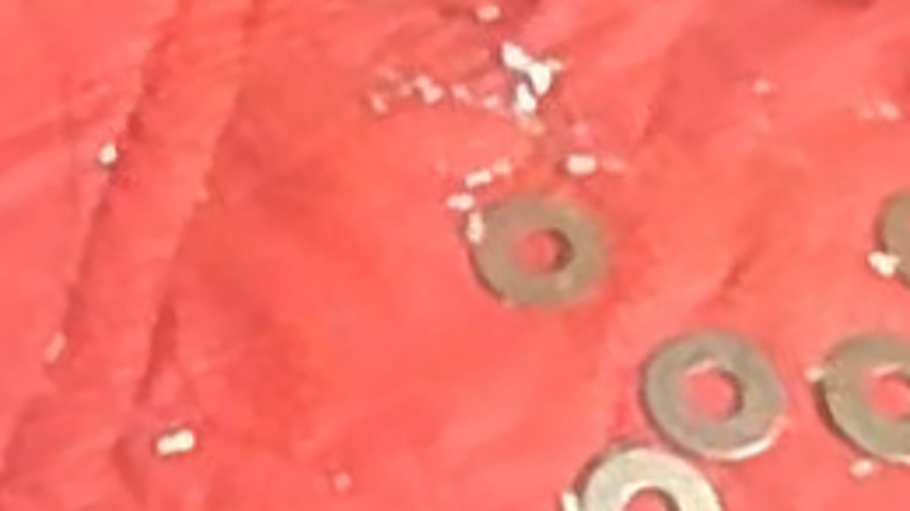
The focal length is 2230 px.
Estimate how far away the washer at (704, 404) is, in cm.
39.9
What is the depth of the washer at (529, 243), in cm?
41.9
